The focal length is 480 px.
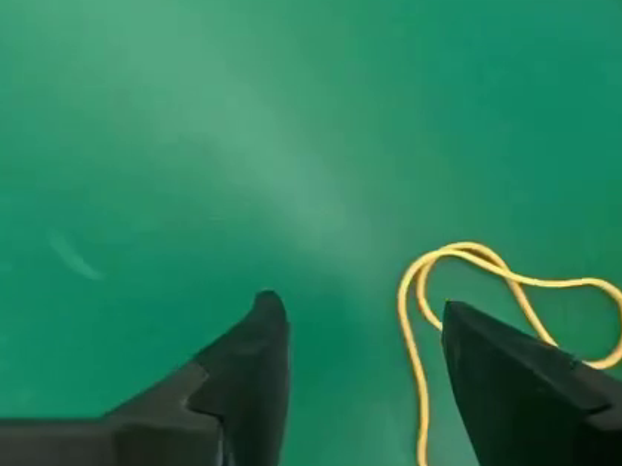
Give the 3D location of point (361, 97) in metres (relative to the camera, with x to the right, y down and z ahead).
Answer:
(0.016, -0.043, 0.153)

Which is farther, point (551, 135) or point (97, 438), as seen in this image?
point (551, 135)

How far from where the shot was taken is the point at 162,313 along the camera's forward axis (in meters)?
0.14

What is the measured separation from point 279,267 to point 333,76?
6.3 cm

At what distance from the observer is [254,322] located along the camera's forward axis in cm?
9.0

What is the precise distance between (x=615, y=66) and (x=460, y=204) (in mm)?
75

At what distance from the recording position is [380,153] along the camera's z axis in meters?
0.15

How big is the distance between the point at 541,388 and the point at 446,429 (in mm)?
88

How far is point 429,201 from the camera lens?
0.497 ft

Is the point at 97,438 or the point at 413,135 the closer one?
the point at 97,438

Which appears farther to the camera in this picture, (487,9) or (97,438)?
(487,9)

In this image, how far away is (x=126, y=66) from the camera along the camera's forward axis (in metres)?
0.15

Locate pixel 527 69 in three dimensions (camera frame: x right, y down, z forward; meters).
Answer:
(0.073, -0.055, 0.158)

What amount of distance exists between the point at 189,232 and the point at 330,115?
57 millimetres

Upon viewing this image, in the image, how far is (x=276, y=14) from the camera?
6.01 inches

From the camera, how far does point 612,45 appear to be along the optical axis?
16.1 cm

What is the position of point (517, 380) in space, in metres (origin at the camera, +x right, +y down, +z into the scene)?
(0.032, 0.023, 0.073)

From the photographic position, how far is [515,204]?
0.505 feet

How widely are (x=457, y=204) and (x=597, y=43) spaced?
3.00 inches

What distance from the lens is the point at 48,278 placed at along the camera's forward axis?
5.55 inches

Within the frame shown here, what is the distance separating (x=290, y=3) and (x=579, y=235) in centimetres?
12.0
